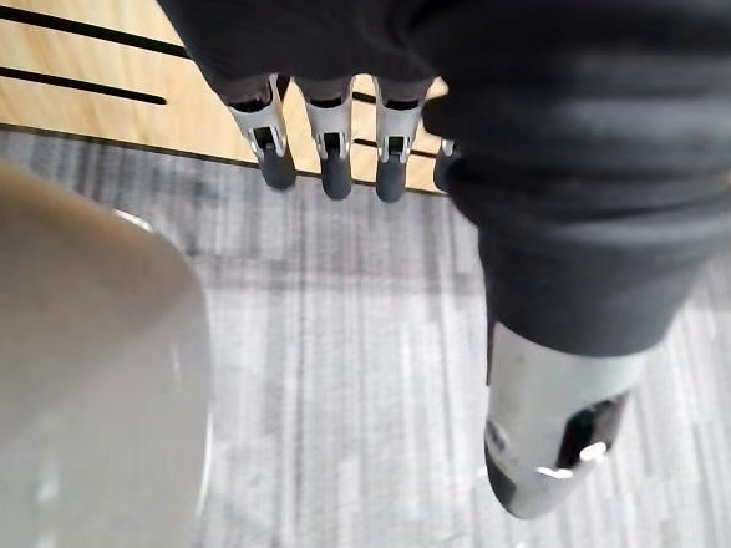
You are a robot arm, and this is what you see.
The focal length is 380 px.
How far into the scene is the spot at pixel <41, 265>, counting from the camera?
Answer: 10.5 centimeters
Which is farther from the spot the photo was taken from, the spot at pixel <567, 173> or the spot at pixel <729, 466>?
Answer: The spot at pixel <729, 466>
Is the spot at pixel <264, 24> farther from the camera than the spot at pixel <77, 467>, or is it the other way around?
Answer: The spot at pixel <77, 467>
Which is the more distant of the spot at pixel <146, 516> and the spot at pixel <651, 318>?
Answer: The spot at pixel <146, 516>
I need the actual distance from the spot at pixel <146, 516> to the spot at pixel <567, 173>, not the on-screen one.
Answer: 16.7 centimeters
